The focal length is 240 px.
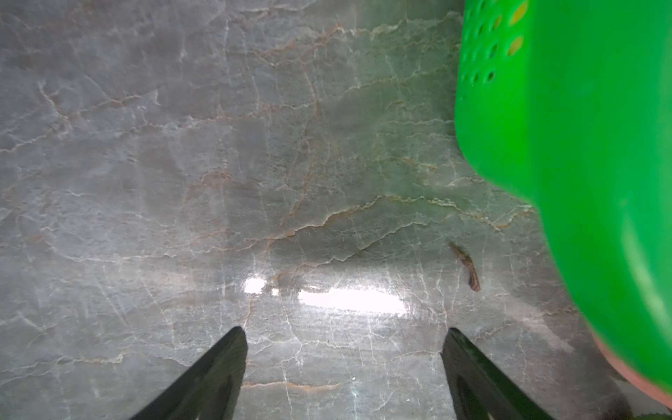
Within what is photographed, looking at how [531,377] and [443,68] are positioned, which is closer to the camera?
[443,68]

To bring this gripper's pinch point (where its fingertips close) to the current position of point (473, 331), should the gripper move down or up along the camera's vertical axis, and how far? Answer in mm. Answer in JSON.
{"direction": "down", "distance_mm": 20}

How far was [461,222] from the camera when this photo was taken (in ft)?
0.42

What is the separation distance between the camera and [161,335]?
12.8 centimetres

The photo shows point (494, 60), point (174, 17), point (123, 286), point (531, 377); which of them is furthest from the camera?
point (531, 377)

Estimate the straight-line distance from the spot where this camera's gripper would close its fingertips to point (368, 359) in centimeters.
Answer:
5.8

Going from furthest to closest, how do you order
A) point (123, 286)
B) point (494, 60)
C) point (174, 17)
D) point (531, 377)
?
point (531, 377) → point (123, 286) → point (174, 17) → point (494, 60)

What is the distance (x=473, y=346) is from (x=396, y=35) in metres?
0.12

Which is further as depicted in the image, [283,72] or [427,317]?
[427,317]

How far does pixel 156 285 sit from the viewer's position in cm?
12.3

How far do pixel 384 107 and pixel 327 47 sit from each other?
0.04 meters

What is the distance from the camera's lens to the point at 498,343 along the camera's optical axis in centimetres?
14.4

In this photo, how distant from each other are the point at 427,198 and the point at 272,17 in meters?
0.11

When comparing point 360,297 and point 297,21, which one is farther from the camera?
point 360,297

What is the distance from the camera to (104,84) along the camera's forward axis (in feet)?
0.34

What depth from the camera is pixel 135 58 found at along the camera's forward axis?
0.10 metres

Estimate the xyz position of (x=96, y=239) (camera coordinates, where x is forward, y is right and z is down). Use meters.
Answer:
(0.116, -0.122, 0.015)

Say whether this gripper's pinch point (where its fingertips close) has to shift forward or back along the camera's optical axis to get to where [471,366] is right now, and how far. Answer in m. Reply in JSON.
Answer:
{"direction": "back", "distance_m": 0.021}

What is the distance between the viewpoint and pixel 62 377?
0.423ft

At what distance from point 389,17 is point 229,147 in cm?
9.3

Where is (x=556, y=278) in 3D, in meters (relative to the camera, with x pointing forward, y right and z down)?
(0.139, 0.128, 0.039)

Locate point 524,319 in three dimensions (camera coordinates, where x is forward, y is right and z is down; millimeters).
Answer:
(142, 112, 64)

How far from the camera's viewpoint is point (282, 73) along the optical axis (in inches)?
4.27

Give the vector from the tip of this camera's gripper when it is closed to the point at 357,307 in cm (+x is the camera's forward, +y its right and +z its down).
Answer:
(3.8, 1.0, 0.2)

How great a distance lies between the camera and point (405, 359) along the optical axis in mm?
141

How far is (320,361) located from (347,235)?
0.241 feet

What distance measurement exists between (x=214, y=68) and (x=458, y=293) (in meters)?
0.17
